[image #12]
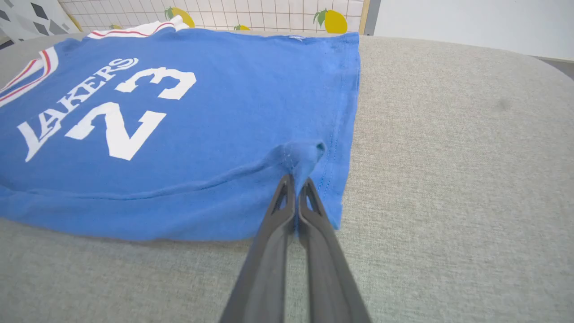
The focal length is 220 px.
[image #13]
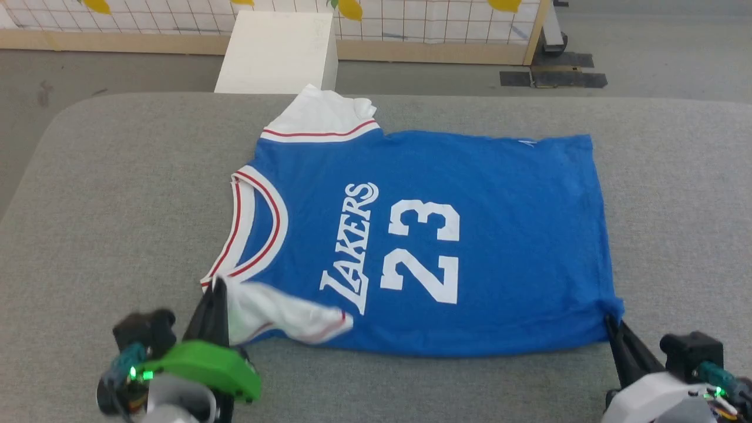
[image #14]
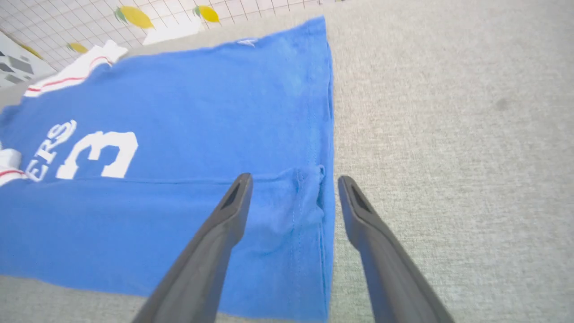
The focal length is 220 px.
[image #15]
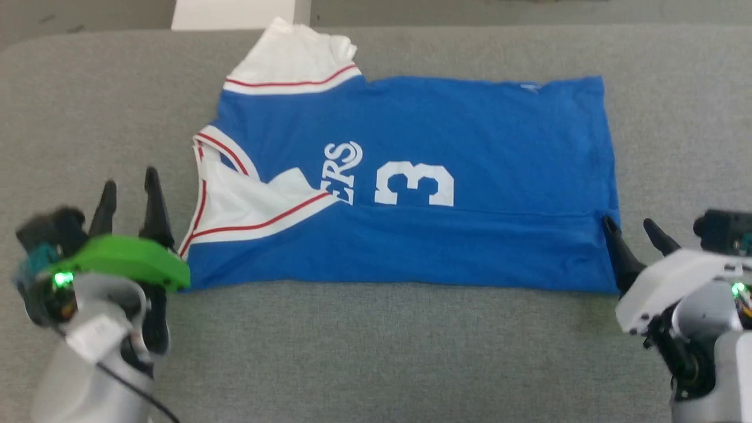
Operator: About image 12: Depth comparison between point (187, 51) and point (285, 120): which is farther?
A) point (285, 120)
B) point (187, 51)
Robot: B
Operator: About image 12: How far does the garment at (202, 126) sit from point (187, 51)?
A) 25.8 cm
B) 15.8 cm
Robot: B
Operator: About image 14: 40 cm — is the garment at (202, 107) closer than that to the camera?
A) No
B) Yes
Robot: B
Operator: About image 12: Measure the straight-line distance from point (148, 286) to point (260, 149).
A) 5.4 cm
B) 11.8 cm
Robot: B
